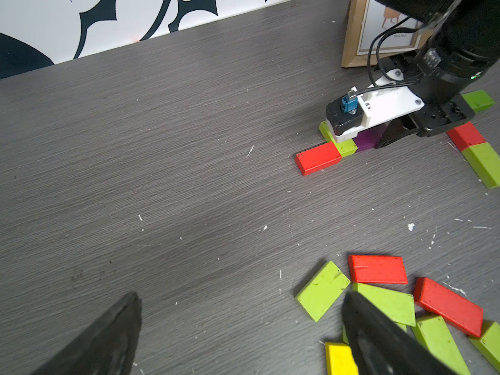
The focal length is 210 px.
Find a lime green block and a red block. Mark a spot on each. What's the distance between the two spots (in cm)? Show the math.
Lime green block: pixel (485, 165), depth ≈ 29.7 cm
Red block: pixel (434, 296), depth ≈ 23.6 cm
Offset in the image plane ≈ 19.0 cm
Depth offset = 29.7 − 23.6 = 6.1 cm
Total distance = √(offset in the image plane² + depth offset²) = √(19.0² + 6.1²) = 20.0 cm
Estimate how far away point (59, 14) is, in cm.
42.3
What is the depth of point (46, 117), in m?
0.397
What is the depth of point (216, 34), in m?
0.475
